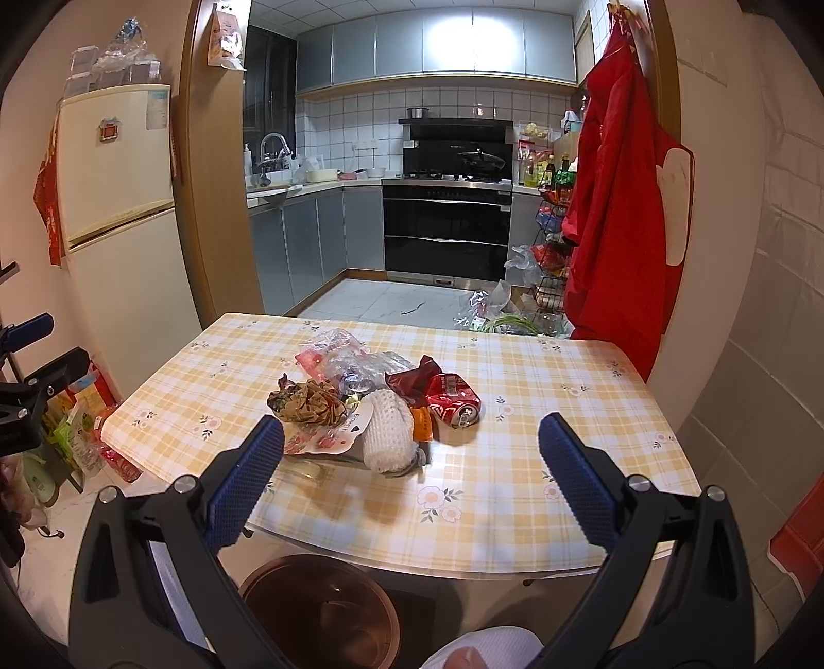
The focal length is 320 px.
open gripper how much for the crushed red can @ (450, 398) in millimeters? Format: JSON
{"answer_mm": 108}
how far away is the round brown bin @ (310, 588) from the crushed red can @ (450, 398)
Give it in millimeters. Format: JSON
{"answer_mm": 455}
